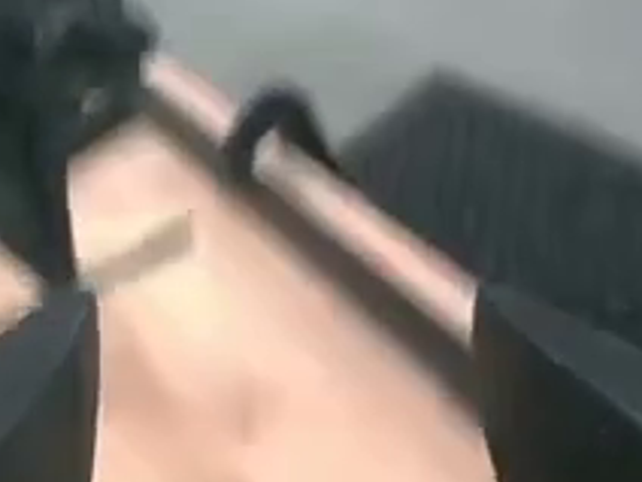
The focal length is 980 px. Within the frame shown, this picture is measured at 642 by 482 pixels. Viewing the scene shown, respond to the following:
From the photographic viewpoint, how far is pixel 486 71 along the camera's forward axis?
2009 mm

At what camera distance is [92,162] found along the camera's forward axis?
676 mm

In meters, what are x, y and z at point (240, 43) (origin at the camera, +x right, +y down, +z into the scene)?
(-0.208, -0.495, 2.420)

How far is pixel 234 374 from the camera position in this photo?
1.632 feet

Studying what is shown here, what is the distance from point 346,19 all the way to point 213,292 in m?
1.874

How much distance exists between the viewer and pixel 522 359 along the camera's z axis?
3.78 inches

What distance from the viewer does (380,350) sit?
0.478 m

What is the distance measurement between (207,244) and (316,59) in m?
1.742

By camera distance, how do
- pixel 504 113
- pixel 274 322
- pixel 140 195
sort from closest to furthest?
pixel 274 322
pixel 140 195
pixel 504 113

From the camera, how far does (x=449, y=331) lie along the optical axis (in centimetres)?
45.5

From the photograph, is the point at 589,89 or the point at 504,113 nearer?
the point at 504,113

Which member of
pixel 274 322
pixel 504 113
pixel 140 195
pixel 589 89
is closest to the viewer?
pixel 274 322

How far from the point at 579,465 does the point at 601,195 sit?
2.702 feet

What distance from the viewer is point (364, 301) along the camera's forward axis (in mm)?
495

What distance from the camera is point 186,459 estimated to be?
47.2 cm

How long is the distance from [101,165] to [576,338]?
0.604 meters

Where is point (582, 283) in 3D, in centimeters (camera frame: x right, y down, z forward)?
(20.4, 3.1, 82.3)

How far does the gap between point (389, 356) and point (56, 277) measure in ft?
0.557

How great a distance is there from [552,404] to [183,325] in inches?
17.88

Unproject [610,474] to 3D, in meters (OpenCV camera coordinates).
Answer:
(0.022, 0.018, 0.083)

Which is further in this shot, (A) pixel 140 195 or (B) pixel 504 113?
(B) pixel 504 113

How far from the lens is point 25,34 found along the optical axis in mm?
355

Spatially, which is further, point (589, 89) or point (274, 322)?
point (589, 89)
